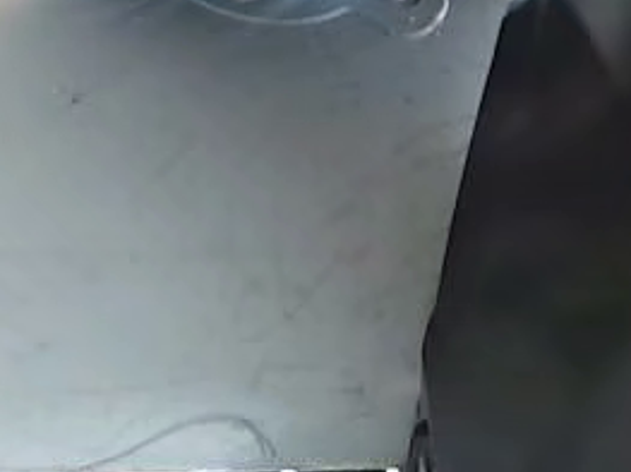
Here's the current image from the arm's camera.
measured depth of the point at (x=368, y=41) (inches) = 3.2
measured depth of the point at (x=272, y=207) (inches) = 3.0
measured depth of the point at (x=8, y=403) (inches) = 3.3
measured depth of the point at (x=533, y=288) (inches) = 2.2
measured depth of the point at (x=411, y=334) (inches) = 3.1
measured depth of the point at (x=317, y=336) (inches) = 3.1
